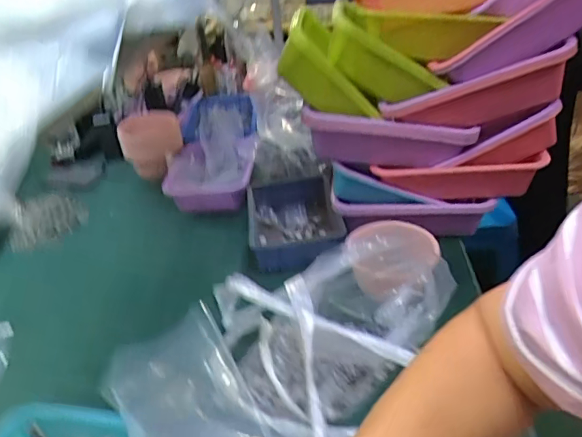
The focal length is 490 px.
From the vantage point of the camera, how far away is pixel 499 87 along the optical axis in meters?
0.683

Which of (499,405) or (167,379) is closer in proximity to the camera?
(499,405)

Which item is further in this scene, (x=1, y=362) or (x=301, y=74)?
(x=1, y=362)

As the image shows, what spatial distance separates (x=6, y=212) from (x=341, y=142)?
0.576 m

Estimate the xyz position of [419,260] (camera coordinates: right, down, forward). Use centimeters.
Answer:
(18.1, 6.0, 68.6)

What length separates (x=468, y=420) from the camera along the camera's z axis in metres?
0.305

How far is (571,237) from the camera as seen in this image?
10.51 inches

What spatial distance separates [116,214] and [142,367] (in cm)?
49.3

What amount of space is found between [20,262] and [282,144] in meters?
0.611

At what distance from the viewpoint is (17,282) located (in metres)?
1.012

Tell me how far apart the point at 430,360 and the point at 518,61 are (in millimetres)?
488

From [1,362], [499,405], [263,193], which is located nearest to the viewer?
[499,405]

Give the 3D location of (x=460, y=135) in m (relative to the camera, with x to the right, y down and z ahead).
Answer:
(0.258, -0.127, 0.742)

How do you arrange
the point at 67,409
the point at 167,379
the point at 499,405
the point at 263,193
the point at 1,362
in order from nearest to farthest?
the point at 499,405 < the point at 67,409 < the point at 167,379 < the point at 1,362 < the point at 263,193

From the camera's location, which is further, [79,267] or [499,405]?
[79,267]

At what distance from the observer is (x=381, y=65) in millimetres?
664

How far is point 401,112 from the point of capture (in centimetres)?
72.5

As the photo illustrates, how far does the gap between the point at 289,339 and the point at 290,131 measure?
459 mm

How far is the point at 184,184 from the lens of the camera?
105.0cm

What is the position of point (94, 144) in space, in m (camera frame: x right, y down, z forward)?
(-0.590, -0.221, 1.461)

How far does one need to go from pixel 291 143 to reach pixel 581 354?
0.810 meters

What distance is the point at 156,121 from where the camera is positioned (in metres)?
1.197

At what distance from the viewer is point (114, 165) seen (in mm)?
1411
